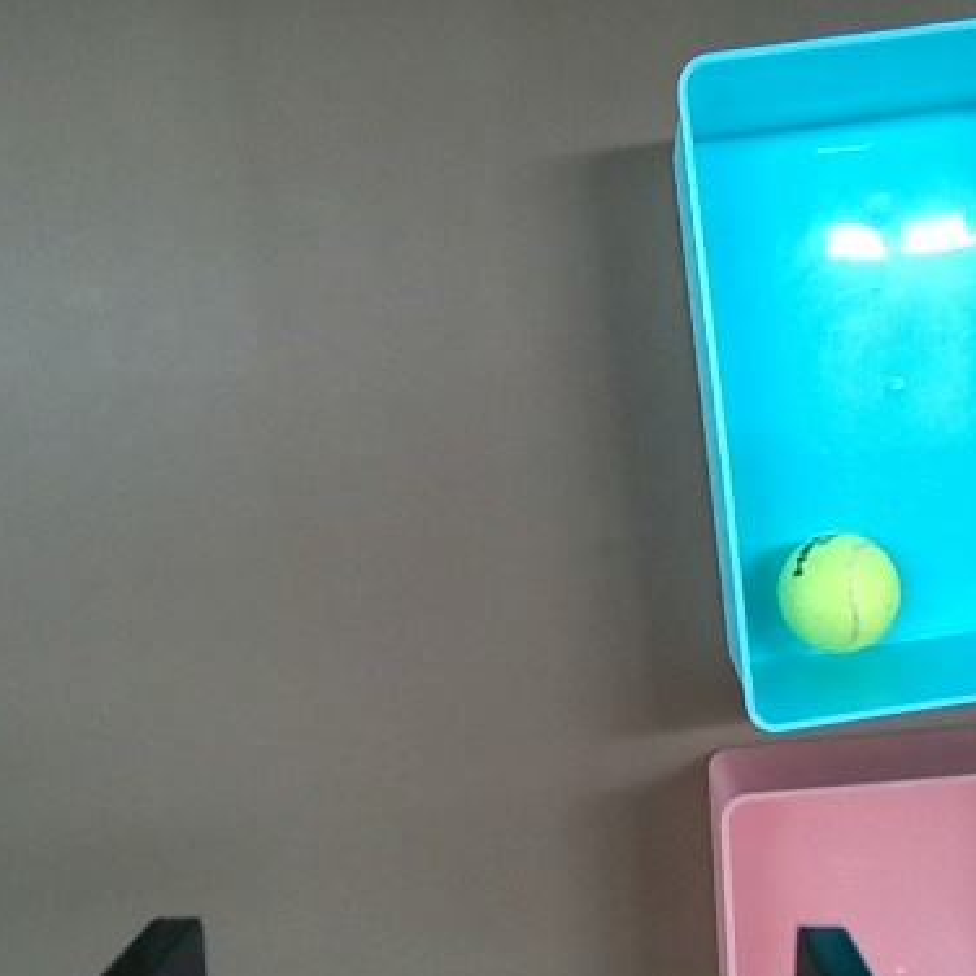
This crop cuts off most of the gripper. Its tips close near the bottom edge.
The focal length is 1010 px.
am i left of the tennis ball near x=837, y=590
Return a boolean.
true
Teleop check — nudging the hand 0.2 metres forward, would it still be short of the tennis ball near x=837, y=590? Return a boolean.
true
